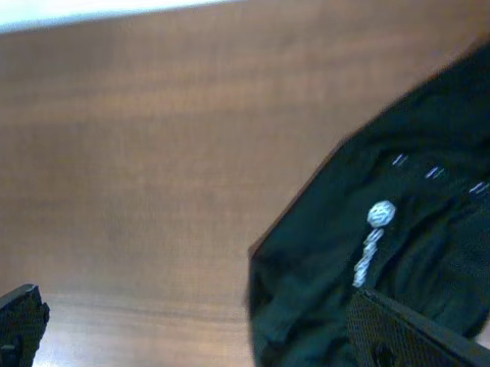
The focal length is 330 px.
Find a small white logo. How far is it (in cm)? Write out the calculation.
Position in the image: (381, 212)
Endpoints: (355, 272), (387, 201)
Span in the image = √((387 − 355)² + (272 − 201)²) = 78 px
True span ≈ 8.6 cm
Distance from the camera = focal length × true span / span in the image = 330 × 8.6 / 78 = 36.4 cm
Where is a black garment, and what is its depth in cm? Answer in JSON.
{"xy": [434, 159], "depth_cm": 34.9}
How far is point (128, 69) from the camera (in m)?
0.45
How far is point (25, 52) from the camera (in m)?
0.48
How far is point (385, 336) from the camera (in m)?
0.08
